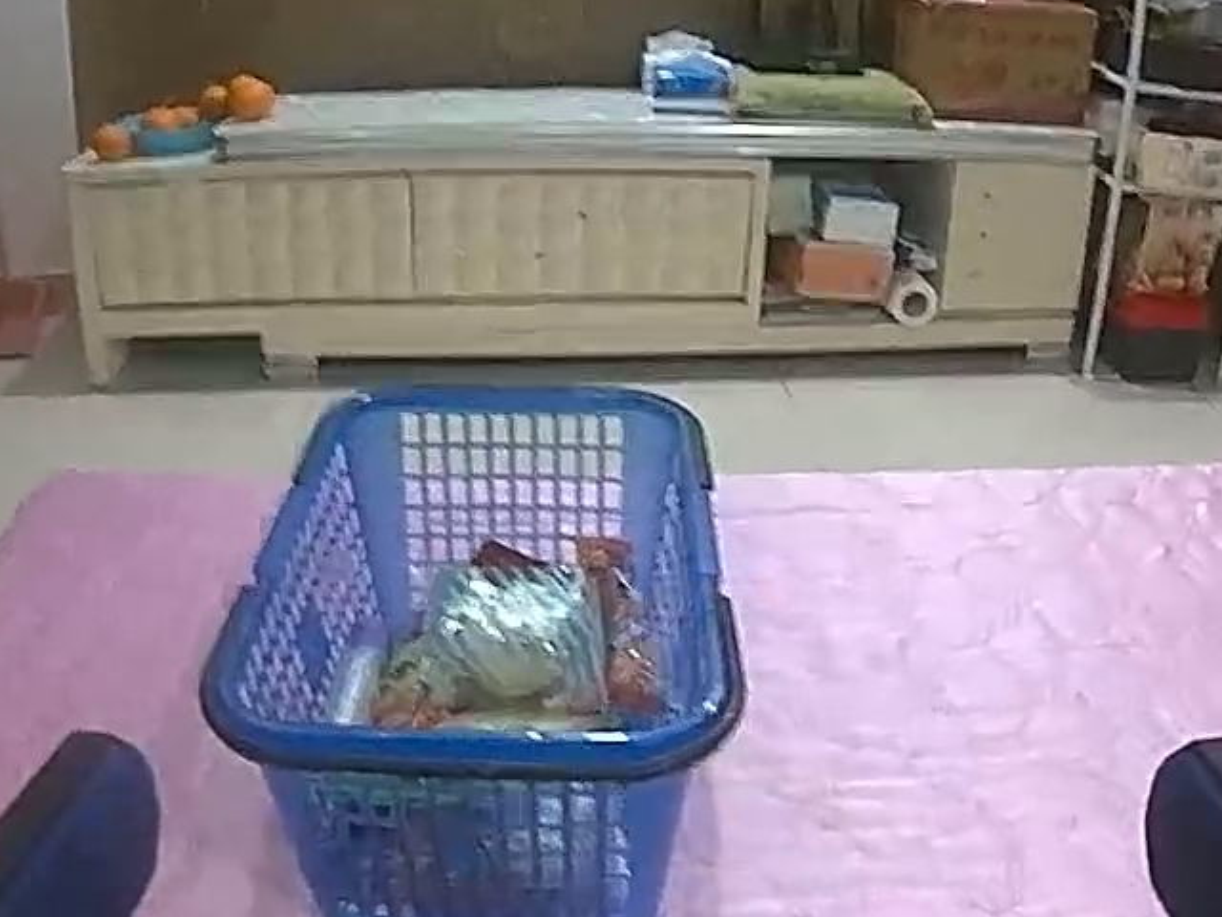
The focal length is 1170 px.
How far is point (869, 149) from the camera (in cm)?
178.0
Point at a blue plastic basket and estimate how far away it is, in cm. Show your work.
Pixel: (476, 797)
Edge pixels: (207, 658), (746, 672)
Apparent size = √((746 - 207)² + (672 - 658)²) = 539 px
Real size ≈ 17.7 cm
Depth = focal length × real size / apparent size = 1170 × 17.7 / 539 = 38.4 cm
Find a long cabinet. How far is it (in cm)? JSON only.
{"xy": [569, 234], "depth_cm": 179.4}
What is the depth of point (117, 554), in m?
0.63
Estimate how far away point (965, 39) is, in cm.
179.9
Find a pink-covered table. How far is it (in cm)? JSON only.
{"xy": [1106, 833], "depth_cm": 46.1}
